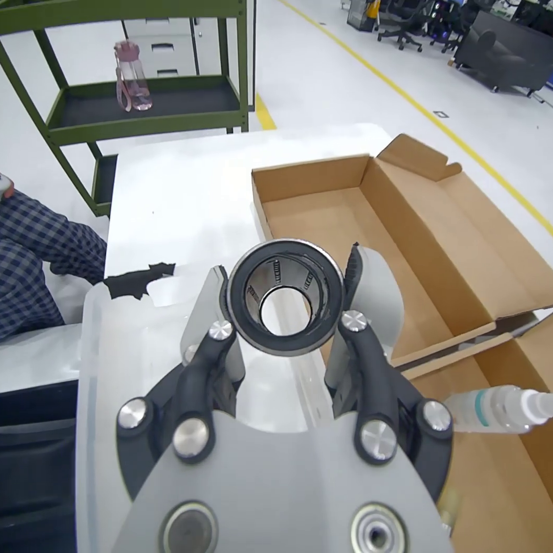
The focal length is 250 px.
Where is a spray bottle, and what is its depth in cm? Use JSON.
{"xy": [504, 406], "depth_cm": 19.3}
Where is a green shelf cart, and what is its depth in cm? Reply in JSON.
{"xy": [172, 122], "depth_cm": 83.0}
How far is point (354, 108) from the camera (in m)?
1.964
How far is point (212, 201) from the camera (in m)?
0.440
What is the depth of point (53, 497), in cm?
42.8
